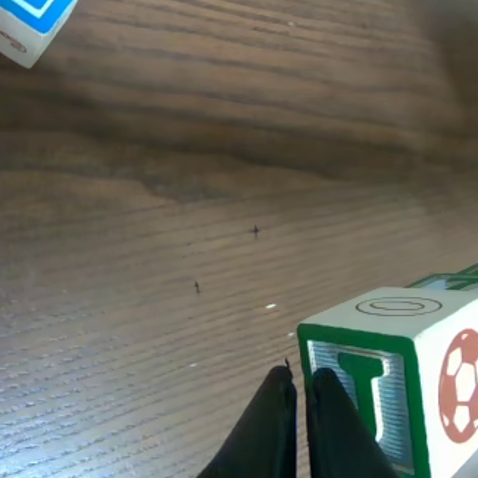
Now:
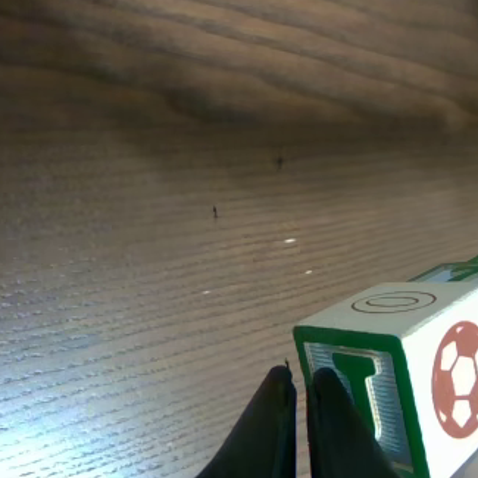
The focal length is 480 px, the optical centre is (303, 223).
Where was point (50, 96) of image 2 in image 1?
[35, 195]
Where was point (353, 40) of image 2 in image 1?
[318, 110]
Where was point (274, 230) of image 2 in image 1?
[255, 297]
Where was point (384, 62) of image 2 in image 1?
[348, 127]
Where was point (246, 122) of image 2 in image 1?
[221, 198]
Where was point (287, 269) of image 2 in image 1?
[270, 334]
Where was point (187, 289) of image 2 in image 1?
[174, 364]
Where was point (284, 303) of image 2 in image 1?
[269, 367]
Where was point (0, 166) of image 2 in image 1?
out of view
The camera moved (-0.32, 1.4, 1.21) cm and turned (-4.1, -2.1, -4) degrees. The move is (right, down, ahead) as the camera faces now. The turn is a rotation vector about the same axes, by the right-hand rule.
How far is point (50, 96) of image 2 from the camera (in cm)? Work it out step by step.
Match in image 1: (35, 195)
Lens distortion: small
Without the rotation = (35, 195) rotated by (4.1, 2.1, 4) degrees = (59, 143)
Parallax in y = 143 − 96 = 47 px
Pixels from centre = 143 − 223 = -80 px
Depth = (focal length × move down − pixels from centre × move ahead) ÷ parallax = (480 × 1.4 − (-80) × 1.21) ÷ 47 = (672 − (-96.8)) ÷ 47 = 768.8 ÷ 47 = 16.4 cm
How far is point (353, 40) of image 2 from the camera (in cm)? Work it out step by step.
Match in image 1: (318, 110)
Lens distortion: small
Without the rotation = (318, 110) rotated by (4.1, 2.1, 4) degrees = (345, 75)
Parallax in y = 75 − 40 = 35 px
Pixels from centre = 75 − 223 = -148 px
Depth = (focal length × move down − pixels from centre × move ahead) ÷ parallax = (480 × 1.4 − (-148) × 1.21) ÷ 35 = (672 − (-179.08)) ÷ 35 = 851.08 ÷ 35 = 24.3 cm
